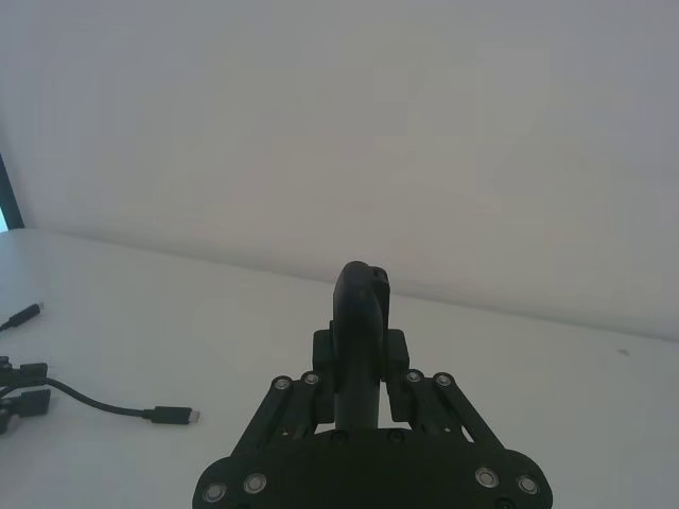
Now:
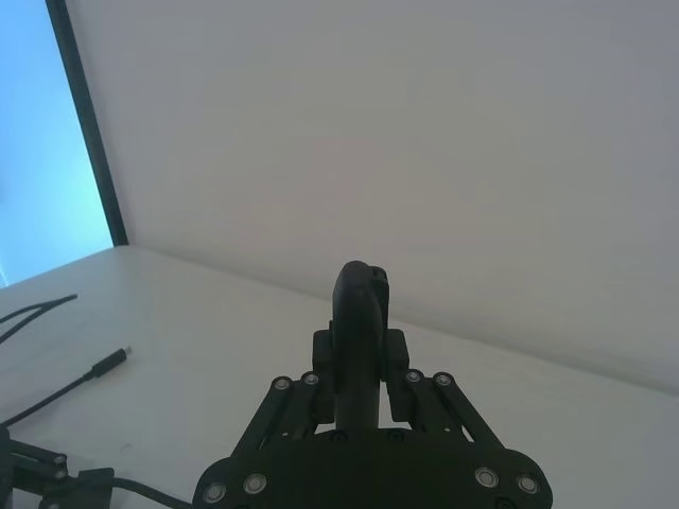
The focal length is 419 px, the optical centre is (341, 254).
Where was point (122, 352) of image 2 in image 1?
[36, 307]
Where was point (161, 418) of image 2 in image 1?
[78, 349]
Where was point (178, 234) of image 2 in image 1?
[78, 215]
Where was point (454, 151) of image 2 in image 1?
[307, 140]
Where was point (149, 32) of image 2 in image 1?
[41, 28]
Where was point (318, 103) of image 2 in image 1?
[202, 100]
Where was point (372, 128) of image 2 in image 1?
[246, 122]
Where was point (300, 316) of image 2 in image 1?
[195, 275]
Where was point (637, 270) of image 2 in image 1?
[433, 224]
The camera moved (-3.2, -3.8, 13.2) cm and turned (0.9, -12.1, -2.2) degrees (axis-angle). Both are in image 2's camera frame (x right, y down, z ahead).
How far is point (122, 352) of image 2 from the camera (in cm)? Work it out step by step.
Match in image 1: (36, 307)
Lens distortion: small
Without the rotation = (36, 307) rotated by (-0.9, 12.1, 2.2) degrees = (153, 298)
Disparity in y = 298 - 352 = -54 px
Pixels from centre = 298 - 254 = 44 px
Depth = (focal length × move down - pixels from centre × move ahead) / disparity = (419 × (-3.8) - 44 × 13.2) / (-54) = (-1592.2 - 580.8) / (-54) = -2173 / (-54) = 40.2 cm
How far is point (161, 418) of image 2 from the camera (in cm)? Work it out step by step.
Match in image 1: (78, 349)
Lens distortion: small
Without the rotation = (78, 349) rotated by (-0.9, 12.1, 2.2) degrees = (185, 339)
Disparity in y = 339 - 418 = -79 px
Pixels from centre = 339 - 254 = 85 px
Depth = (focal length × move down - pixels from centre × move ahead) / disparity = (419 × (-3.8) - 85 × 13.2) / (-79) = (-1592.2 - 1122) / (-79) = -2714.2 / (-79) = 34.4 cm
